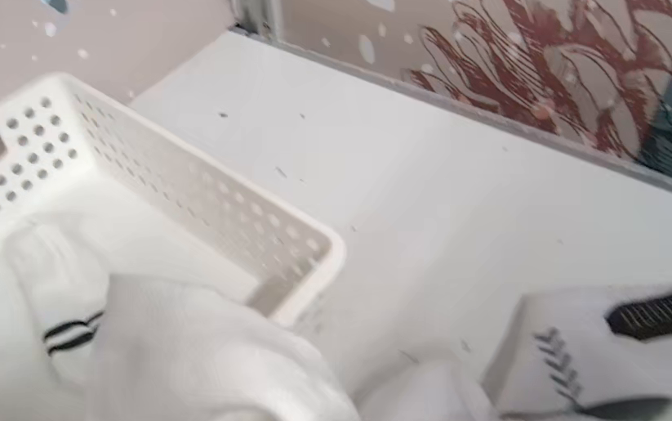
Input: Tell me the distance from the viewpoint to point column 385, row 266. (Unit: centimeters) Leave out the unit.
Output: 38.9
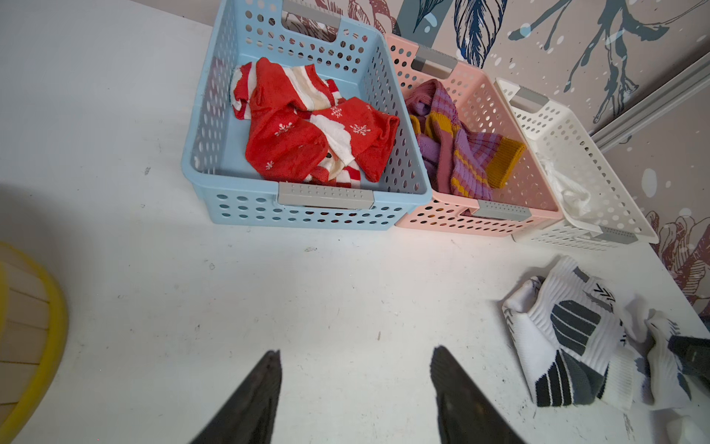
Input: Tell me the distance from the viewpoint to point column 185, row 190. (Unit: centimeters) Leave out the unit.
Output: 24.9
